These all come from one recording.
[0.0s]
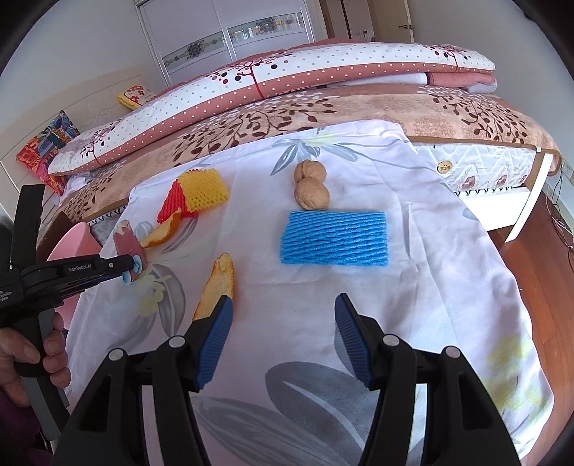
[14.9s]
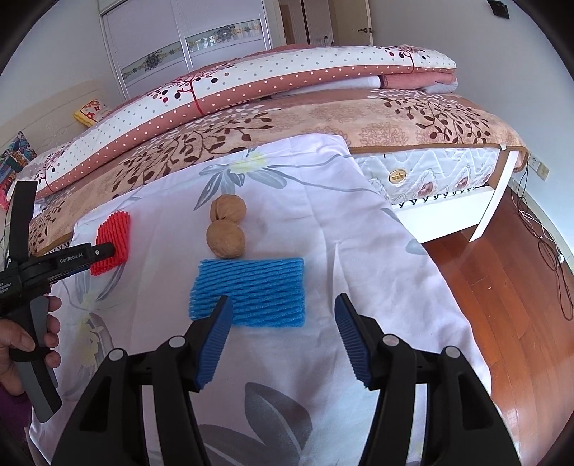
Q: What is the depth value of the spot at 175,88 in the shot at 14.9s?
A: It's roughly 15.6 inches from the lens.
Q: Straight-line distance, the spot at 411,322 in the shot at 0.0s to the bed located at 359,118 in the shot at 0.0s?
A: Close to 13.7 inches.
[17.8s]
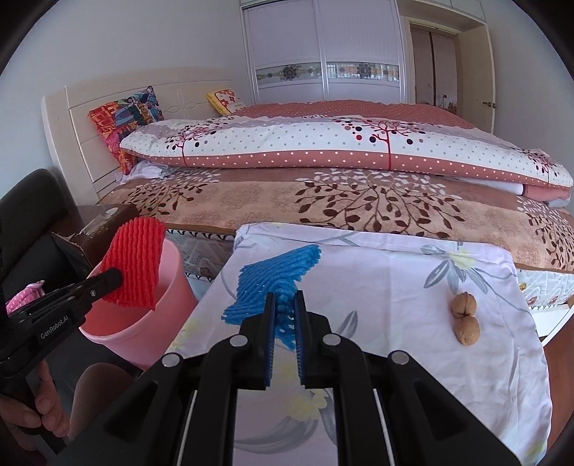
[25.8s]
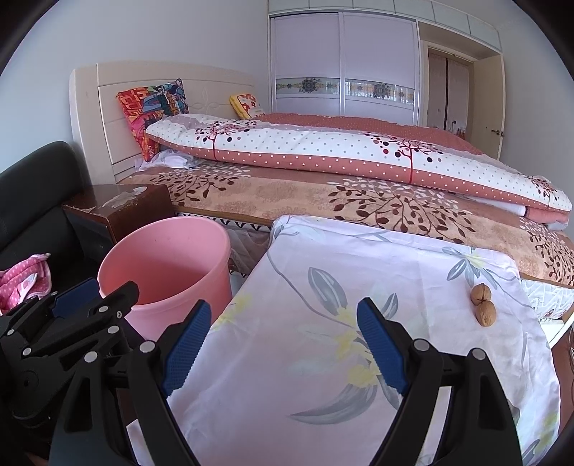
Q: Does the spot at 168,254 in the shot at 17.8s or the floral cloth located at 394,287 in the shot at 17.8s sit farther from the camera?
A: The spot at 168,254 in the shot at 17.8s is further.
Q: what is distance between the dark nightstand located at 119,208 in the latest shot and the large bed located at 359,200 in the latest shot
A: Around 20.3 inches.
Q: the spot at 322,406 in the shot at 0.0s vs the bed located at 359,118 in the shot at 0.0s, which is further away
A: My answer is the bed located at 359,118 in the shot at 0.0s.
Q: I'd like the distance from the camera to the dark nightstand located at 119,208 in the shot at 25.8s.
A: The depth is 13.9 inches.
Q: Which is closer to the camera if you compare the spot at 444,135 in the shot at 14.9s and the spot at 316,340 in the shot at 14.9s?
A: Going with the spot at 316,340 in the shot at 14.9s.
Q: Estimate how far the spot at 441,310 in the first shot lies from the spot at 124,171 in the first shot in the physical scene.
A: I'd say 27.3 inches.
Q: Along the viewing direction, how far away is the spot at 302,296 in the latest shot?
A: Maybe 10.6 inches.
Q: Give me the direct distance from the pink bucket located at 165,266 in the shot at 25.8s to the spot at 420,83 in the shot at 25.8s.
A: Close to 108.0 inches.
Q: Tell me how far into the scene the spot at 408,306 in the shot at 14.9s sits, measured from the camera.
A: Somewhere near 5.1 inches.
